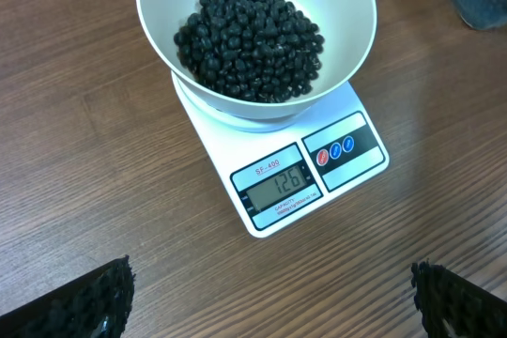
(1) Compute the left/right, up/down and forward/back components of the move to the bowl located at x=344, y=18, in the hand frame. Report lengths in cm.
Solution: right 5.3, up 7.4, forward 21.7
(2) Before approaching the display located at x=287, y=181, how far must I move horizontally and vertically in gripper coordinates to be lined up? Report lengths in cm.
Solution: right 0.5, down 5.7
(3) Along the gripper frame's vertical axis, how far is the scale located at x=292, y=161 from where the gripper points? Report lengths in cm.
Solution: down 4.2
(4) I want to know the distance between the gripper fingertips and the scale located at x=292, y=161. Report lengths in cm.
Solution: 18.5
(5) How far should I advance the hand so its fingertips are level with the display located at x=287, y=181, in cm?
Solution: 16.9
